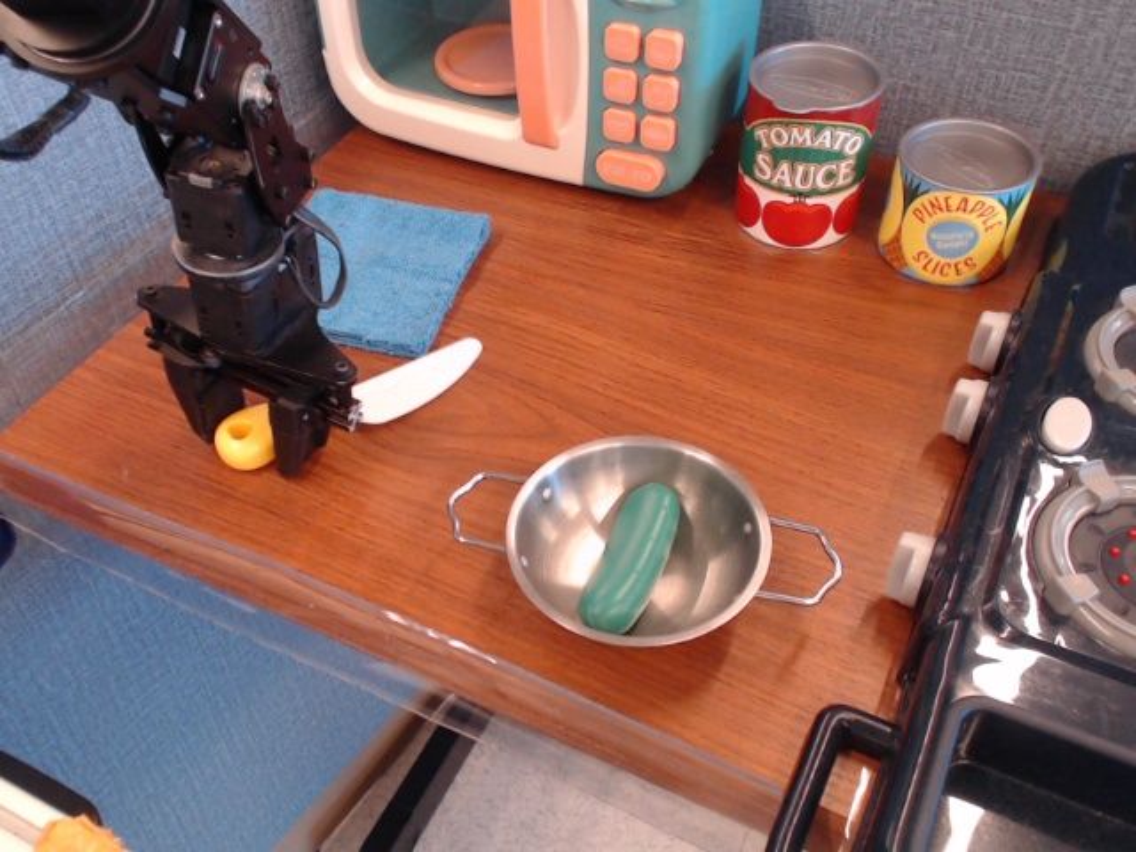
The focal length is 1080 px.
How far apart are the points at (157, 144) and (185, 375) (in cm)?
10.7
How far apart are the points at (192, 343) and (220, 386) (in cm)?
3.0
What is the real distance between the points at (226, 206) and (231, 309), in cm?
4.7
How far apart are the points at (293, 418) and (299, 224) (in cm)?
7.6
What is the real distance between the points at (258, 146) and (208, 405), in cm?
15.0
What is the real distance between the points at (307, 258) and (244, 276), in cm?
4.3
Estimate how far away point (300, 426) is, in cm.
43.6
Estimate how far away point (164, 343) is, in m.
0.45
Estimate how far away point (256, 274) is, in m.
0.40
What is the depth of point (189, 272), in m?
0.39
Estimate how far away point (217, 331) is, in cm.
42.3
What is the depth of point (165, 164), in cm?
38.4
